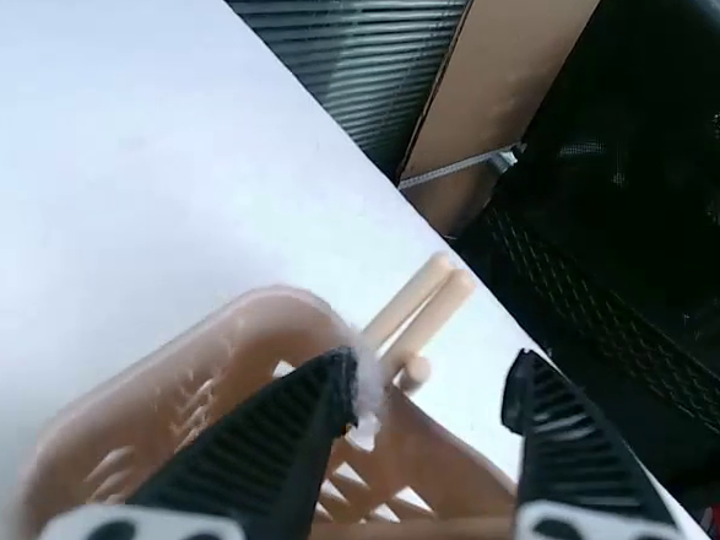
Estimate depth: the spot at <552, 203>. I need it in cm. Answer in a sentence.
From where the picture was taken, the spot at <552, 203> is about 63.2 cm away.
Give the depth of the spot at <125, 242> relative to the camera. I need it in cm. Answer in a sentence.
The spot at <125, 242> lies at roughly 30.8 cm from the camera.
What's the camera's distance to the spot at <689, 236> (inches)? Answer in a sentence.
Relative to the camera, the spot at <689, 236> sits at a depth of 20.3 in.
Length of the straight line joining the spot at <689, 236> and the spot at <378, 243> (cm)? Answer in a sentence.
Taking depth into account, the spot at <689, 236> and the spot at <378, 243> are 32.9 cm apart.
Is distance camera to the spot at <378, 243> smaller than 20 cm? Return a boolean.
False
